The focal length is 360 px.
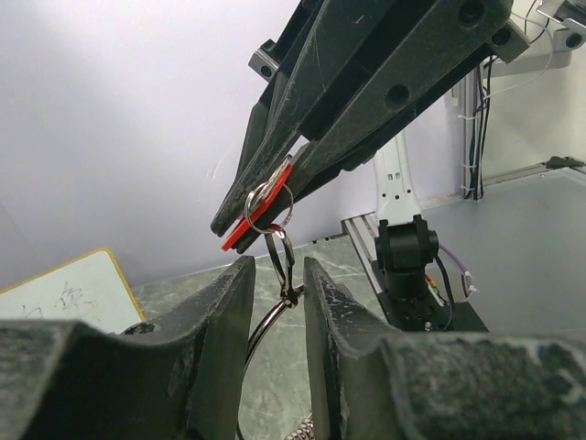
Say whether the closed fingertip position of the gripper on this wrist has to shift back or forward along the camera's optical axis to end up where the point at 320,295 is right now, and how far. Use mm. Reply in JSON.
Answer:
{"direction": "back", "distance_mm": 50}

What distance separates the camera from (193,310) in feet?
0.289

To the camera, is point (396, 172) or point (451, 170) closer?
point (396, 172)

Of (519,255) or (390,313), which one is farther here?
(519,255)

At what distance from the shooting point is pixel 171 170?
764mm

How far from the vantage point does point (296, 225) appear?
849 millimetres

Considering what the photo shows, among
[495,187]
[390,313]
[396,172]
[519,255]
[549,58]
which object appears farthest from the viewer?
[495,187]

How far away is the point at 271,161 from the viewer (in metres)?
0.126

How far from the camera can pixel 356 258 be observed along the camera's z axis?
0.715m

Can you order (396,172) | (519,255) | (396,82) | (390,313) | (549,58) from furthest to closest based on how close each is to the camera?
1. (549,58)
2. (519,255)
3. (390,313)
4. (396,172)
5. (396,82)

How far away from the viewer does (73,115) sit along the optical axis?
69.8 centimetres

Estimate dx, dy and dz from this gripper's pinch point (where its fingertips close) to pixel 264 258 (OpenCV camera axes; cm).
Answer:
(-6.3, 6.2, 64.6)

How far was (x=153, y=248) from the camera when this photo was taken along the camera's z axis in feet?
2.768

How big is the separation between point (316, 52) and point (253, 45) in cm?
61.8

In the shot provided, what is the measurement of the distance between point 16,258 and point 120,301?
31.1cm

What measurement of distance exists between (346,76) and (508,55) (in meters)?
0.061

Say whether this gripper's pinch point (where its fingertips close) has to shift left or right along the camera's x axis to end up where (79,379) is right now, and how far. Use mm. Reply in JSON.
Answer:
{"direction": "left", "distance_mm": 23}

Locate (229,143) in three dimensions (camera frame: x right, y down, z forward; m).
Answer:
(-0.131, -0.165, 0.749)

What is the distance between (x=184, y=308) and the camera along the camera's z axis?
89 mm

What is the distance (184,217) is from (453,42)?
761 millimetres

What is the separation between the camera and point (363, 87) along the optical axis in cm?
12.5

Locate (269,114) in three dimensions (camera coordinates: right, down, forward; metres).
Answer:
(-0.011, -0.051, 0.168)

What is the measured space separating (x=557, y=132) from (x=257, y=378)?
822 mm

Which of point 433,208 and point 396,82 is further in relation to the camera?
point 433,208

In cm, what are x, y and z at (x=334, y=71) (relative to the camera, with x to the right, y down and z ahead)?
(1.5, -5.2, 12.3)

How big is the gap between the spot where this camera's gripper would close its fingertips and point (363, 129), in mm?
61

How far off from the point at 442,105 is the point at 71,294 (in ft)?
2.699
